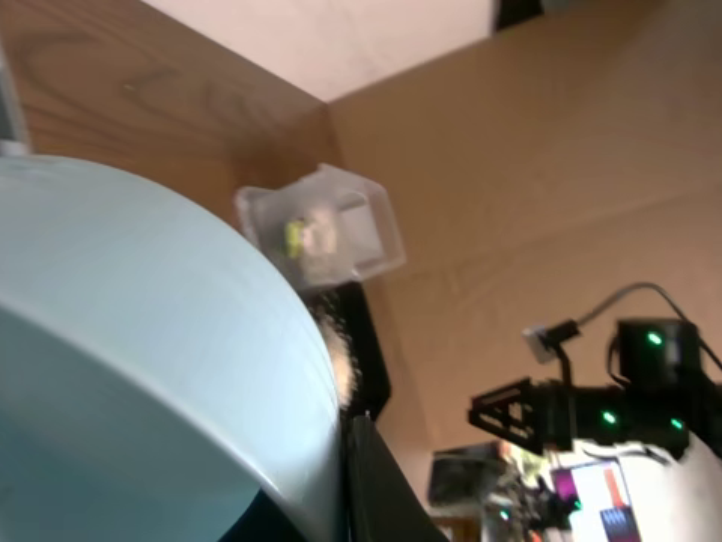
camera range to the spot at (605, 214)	96.5 cm
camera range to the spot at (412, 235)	104.2 cm
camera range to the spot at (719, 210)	93.1 cm
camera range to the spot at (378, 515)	6.1 cm
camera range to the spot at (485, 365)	105.2 cm
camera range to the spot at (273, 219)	55.3 cm
